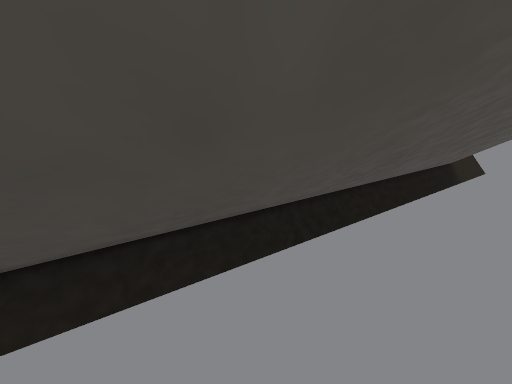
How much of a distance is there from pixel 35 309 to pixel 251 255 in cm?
63.5

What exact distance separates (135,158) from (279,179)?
33.8 centimetres

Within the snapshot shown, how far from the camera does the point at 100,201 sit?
294 millimetres

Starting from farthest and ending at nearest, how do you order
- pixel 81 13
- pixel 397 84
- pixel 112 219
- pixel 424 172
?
1. pixel 424 172
2. pixel 112 219
3. pixel 397 84
4. pixel 81 13

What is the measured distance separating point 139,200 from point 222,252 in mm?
457

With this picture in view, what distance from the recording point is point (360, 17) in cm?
14.2

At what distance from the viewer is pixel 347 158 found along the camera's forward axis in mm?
502

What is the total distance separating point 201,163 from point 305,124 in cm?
16.2

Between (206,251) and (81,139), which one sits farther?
(206,251)

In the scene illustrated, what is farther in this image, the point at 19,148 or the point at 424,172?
the point at 424,172

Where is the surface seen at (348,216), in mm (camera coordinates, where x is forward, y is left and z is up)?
(1040, -515, -136)

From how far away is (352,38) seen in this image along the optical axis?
0.157 meters

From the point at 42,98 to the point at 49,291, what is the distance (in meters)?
0.682

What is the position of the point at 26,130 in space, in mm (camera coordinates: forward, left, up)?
(145, 178, 48)

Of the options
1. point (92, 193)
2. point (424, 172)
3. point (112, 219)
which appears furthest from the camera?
point (424, 172)

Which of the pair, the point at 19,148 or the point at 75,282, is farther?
the point at 75,282

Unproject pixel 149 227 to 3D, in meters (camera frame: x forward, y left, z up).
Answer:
(0.539, 0.307, -0.102)

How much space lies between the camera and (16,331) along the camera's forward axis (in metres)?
0.478

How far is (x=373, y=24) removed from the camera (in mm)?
151

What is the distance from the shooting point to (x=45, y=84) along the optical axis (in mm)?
119

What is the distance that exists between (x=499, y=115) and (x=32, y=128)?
3.404 feet

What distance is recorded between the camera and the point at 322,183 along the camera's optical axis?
727mm

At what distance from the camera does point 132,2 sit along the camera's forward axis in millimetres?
97
